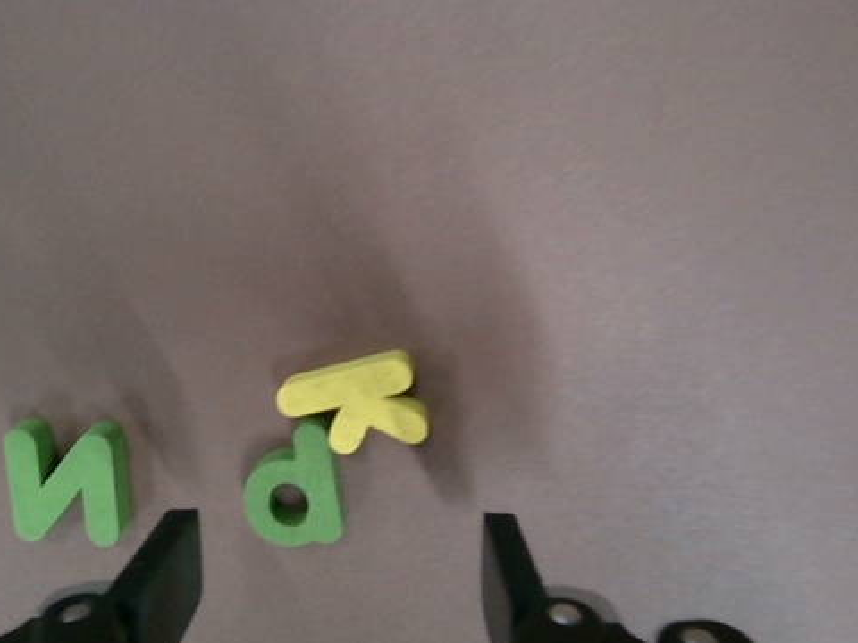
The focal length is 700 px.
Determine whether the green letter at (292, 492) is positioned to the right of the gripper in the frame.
no
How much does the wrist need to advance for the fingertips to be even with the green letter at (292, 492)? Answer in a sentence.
The along-axis distance from the fingertips to the green letter at (292, 492) works out to 1.6 cm.
